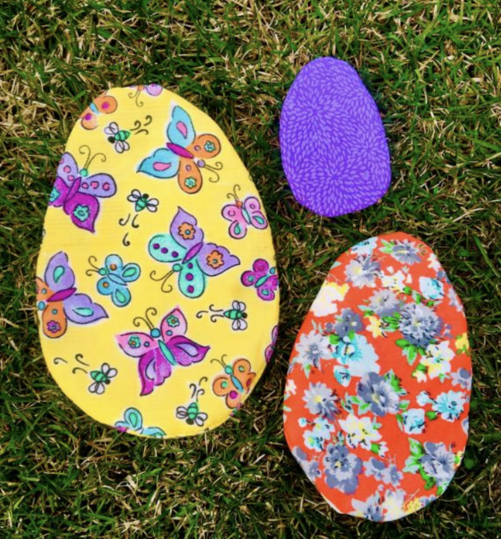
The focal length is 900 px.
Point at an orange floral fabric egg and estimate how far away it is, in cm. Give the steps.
Pixel: (381, 381)
Edge pixels: (370, 519), (391, 235)
Span in pixels = √((391 - 370)² + (519 - 235)²) = 285 px
Real span ≈ 18.8 cm
Distance from the camera = focal length × real span / span in pixels = 900 × 18.8 / 285 = 59.4 cm
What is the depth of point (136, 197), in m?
0.591
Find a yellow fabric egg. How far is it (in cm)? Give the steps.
Pixel: (155, 268)
Edge pixels: (141, 87), (168, 435)
Span in pixels = √((168 - 141)² + (435 - 87)²) = 349 px
Real span ≈ 22.9 cm
Distance from the camera = focal length × real span / span in pixels = 900 × 22.9 / 349 = 59.1 cm
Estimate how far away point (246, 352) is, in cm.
59.6
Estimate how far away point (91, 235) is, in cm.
59.2
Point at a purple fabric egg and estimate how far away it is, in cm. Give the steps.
Pixel: (333, 140)
Edge pixels: (320, 59), (345, 212)
Span in pixels = √((345 - 320)² + (212 - 59)²) = 155 px
Real span ≈ 10.5 cm
Distance from the camera = focal length × real span / span in pixels = 900 × 10.5 / 155 = 61.0 cm
